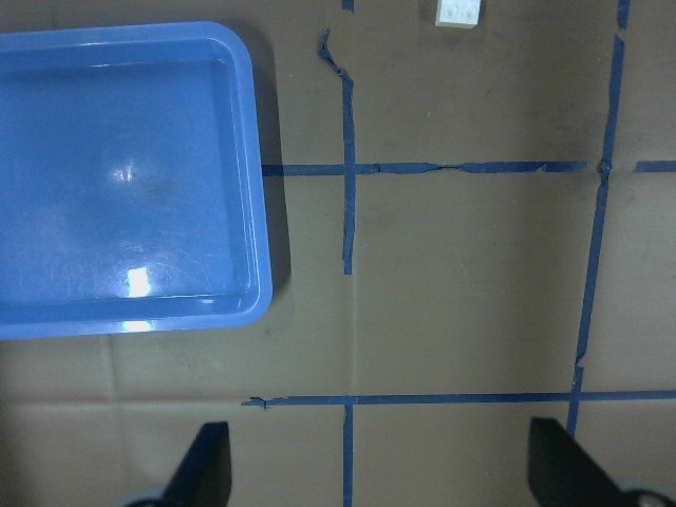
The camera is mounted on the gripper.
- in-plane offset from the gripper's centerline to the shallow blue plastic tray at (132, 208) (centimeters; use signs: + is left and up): 20.8, 6.6
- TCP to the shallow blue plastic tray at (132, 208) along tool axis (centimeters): 30.9
